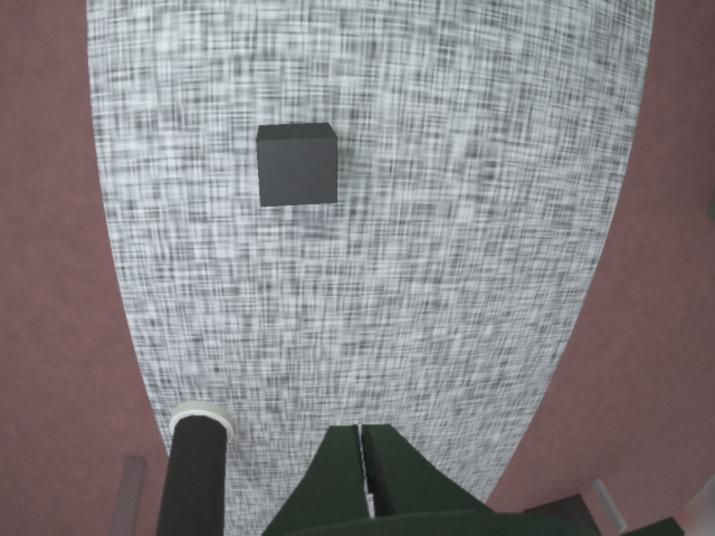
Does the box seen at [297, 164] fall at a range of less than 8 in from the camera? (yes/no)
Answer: no
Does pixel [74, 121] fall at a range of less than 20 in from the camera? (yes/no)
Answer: no
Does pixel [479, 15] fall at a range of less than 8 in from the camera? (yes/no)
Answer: no
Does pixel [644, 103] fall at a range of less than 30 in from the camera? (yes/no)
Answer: no
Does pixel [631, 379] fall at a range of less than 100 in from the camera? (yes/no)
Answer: yes
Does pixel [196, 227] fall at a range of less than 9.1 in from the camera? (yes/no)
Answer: no
